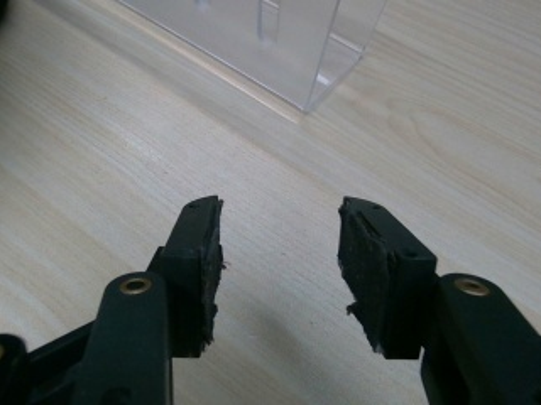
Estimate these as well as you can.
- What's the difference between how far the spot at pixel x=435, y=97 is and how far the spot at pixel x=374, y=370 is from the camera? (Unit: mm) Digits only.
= 75
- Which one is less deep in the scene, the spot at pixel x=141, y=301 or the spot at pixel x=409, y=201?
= spot at pixel x=141, y=301
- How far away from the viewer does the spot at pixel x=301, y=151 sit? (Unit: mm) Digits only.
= 178
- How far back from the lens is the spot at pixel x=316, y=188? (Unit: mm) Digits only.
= 169
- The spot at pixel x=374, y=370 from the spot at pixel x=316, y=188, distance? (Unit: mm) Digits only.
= 77
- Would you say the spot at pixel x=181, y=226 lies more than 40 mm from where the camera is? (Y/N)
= Y
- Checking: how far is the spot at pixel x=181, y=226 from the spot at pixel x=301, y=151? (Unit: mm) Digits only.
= 106
